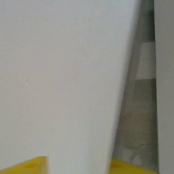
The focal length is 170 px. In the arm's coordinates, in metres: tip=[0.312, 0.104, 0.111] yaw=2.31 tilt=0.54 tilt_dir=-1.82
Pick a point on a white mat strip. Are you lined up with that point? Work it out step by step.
White mat strip: at (170, 83)
Going straight down, the gripper lands at: (100, 131)
Offset right in the image ≈ 0.068 m
Offset up in the image ≈ 0.051 m
Image right, in the arm's axes = (cos(yaw), sin(yaw)) = (cos(2.31), sin(2.31)) = (-0.674, 0.739)
Image up, in the arm's axes = (-sin(yaw), cos(yaw)) = (-0.739, -0.674)
Move = offset right * image right + offset up * image up = 0.068 * (-0.674, 0.739) + 0.051 * (-0.739, -0.674) = (-0.084, 0.016) m
New position = tip + move = (0.312, 0.104) + (-0.084, 0.016) = (0.228, 0.120) m
Distance to move = sqrt((-0.084)^2 + 0.016^2) = 0.086 m
Lined up (within 0.02 m)? 0.086 >= 0.02, so no
